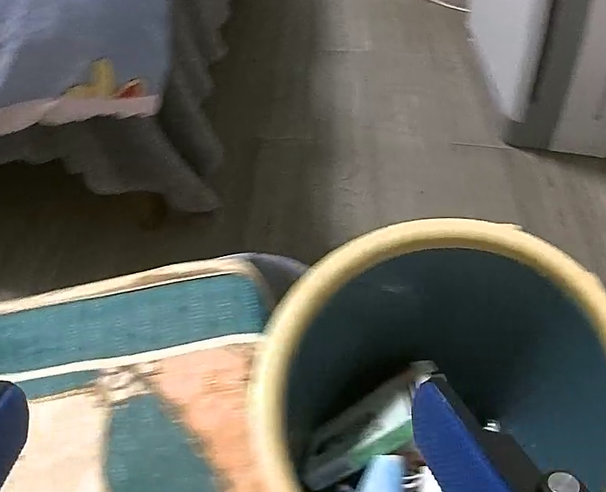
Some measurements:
The surface at column 71, row 304 — depth, in inches? Answer in a sentence. Its depth is about 13.0 inches.
Measured from the camera, is the surface at column 7, row 224 farther than the surface at column 96, row 76? yes
What's the z-distance of the surface at column 106, row 65 from the camera, in inches? Tell me briefly. 14.5 inches or so.
which one is more distant the surface at column 579, row 143 or the surface at column 559, row 335
Answer in a sentence. That would be the surface at column 579, row 143.
